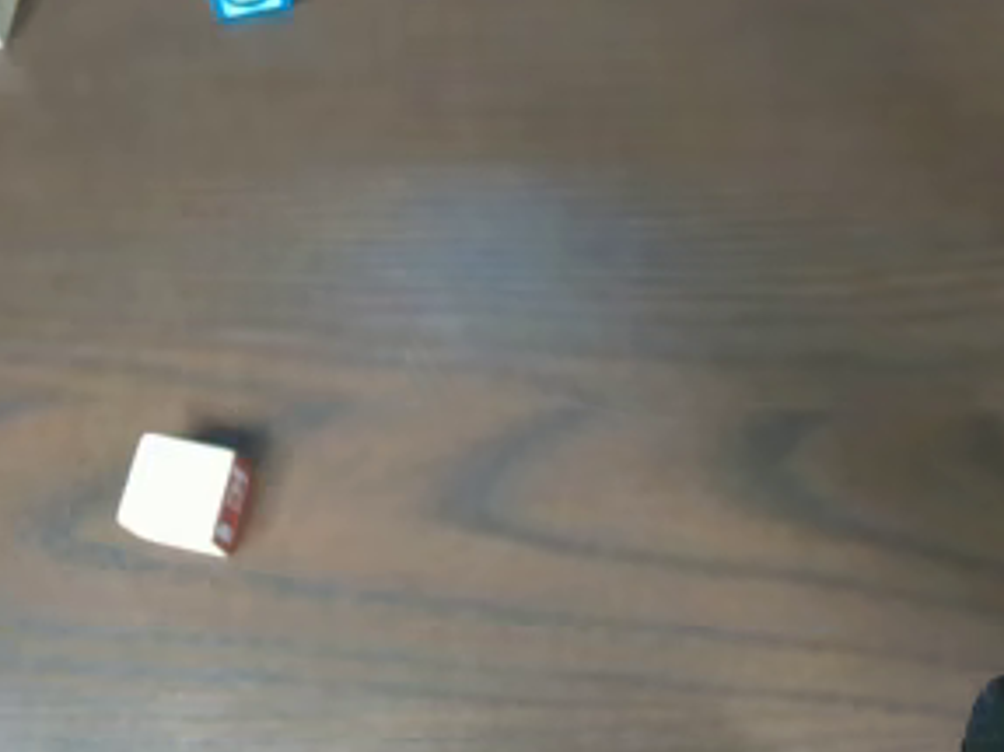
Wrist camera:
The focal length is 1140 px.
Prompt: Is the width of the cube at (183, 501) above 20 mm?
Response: yes

